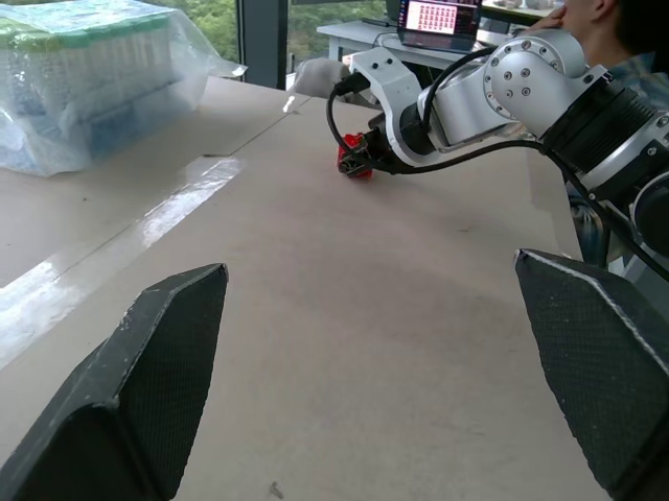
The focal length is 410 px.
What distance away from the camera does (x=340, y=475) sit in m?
0.192

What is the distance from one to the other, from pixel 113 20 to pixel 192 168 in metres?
0.176

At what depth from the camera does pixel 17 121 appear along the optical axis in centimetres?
34.0

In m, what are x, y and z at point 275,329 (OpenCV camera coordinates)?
(-0.037, 0.049, 0.260)

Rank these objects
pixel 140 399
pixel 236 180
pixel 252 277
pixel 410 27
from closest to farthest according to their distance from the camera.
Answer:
1. pixel 140 399
2. pixel 252 277
3. pixel 236 180
4. pixel 410 27

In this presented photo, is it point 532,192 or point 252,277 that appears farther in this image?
point 532,192

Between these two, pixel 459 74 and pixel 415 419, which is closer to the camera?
pixel 415 419

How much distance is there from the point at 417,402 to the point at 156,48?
47.8 cm

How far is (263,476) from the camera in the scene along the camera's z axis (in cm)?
18.7

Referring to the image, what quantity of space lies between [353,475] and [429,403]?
0.198 ft

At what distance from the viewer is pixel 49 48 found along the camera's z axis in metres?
0.352

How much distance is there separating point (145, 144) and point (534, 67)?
0.391m

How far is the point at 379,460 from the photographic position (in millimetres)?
200

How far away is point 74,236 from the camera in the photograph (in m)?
0.312

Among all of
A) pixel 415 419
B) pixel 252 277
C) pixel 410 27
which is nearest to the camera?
pixel 415 419

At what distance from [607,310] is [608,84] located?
0.261 meters

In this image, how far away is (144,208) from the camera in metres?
0.355

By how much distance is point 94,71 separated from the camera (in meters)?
0.396

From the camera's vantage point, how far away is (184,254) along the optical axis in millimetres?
311

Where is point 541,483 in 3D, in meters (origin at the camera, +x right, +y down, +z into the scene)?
(0.101, 0.113, 0.198)

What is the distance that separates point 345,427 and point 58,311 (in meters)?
0.188

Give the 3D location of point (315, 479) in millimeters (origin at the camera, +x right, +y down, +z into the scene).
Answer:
(-9, 105, 189)
